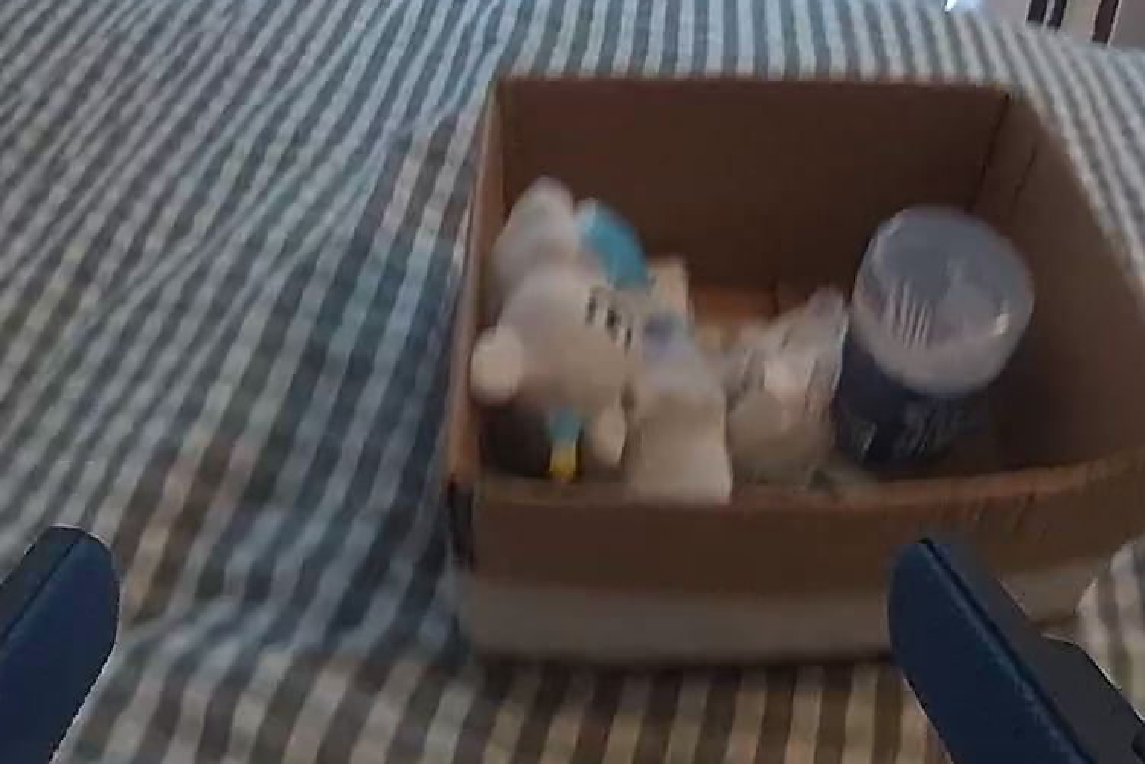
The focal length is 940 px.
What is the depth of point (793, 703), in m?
0.27
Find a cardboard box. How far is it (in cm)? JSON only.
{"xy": [769, 186], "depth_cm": 37.7}
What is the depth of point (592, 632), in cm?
26.1
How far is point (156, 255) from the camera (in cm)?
43.6
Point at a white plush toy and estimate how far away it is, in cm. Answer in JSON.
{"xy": [557, 353], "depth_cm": 25.1}
